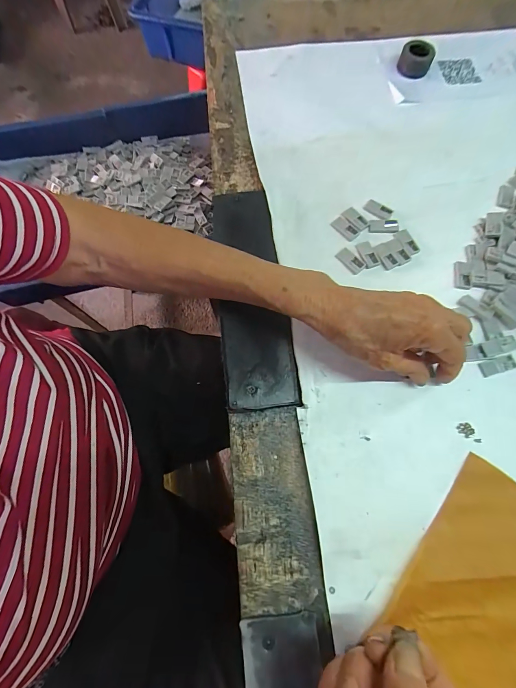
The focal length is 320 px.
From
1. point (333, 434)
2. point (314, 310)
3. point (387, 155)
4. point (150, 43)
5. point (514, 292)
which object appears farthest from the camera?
point (150, 43)

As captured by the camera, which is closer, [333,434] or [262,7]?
[333,434]

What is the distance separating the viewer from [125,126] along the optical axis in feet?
1.863

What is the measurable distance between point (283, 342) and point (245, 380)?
0.153ft

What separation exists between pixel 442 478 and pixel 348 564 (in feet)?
0.313

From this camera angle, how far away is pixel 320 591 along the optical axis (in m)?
0.224

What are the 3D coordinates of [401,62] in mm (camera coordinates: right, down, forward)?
(169, -332, 372)

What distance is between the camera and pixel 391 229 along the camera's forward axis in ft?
1.025

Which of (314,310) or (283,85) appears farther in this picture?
(283,85)

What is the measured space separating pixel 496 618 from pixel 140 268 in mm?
357

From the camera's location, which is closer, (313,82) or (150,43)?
(313,82)

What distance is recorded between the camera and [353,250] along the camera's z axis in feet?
1.007

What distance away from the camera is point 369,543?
227mm

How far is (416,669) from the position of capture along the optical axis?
152 mm

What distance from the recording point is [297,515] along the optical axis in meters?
0.239

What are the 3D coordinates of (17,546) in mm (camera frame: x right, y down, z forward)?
(-151, 127, 198)

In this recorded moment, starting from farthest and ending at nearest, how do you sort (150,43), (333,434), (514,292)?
(150,43) → (514,292) → (333,434)

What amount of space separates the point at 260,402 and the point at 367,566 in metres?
0.138

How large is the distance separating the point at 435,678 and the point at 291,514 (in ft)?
0.361

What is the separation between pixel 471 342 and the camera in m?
0.277

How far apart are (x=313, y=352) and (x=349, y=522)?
0.431 feet

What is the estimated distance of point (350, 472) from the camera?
0.241 meters

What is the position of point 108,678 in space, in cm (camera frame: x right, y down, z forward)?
(-12.4, 27.8, 26.3)
